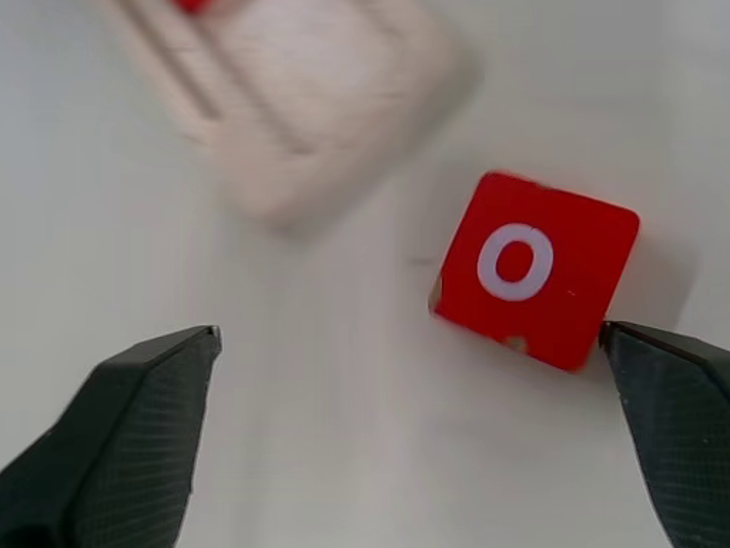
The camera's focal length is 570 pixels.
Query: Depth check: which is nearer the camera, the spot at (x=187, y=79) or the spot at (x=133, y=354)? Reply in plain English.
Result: Of the spot at (x=187, y=79) and the spot at (x=133, y=354), the camera is closer to the spot at (x=133, y=354).
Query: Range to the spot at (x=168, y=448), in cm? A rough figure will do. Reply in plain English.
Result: Along the camera's viewing axis, the spot at (x=168, y=448) is 8 cm out.
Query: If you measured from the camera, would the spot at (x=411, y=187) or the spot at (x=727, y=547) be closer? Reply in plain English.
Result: Of the two, the spot at (x=411, y=187) and the spot at (x=727, y=547), the one nearest the camera is the spot at (x=727, y=547).
